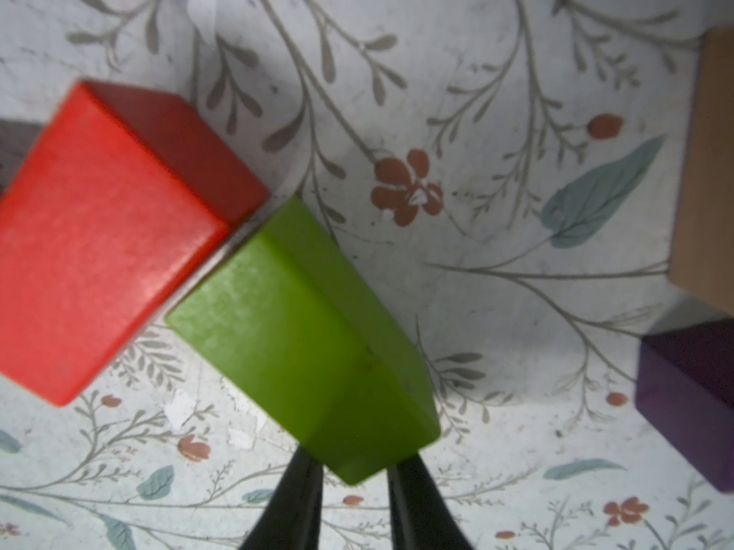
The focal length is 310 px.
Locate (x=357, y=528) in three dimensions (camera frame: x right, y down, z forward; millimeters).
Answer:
(-4, 103, 136)

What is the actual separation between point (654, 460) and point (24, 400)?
23.2 centimetres

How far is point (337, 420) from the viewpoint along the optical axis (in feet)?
0.225

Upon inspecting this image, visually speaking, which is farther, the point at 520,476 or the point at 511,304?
the point at 520,476

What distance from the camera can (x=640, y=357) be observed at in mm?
104

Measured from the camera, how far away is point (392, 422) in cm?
6.9

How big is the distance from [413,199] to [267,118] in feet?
0.133

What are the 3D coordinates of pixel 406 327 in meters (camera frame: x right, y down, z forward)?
(0.012, 0.015, 0.097)

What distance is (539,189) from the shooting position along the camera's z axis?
82 mm

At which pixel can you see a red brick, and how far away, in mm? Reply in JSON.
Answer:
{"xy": [75, 238], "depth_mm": 53}

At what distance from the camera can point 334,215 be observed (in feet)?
0.271

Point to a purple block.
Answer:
(733, 404)

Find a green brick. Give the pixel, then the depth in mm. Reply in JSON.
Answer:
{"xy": [303, 333], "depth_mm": 60}

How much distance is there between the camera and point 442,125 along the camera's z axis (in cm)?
7.5

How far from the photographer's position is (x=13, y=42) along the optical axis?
2.56 inches

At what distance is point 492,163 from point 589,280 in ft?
0.151

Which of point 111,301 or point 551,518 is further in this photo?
point 551,518

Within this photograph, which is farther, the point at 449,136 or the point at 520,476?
the point at 520,476

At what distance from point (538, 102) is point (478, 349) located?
0.067 meters

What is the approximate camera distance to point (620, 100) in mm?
74
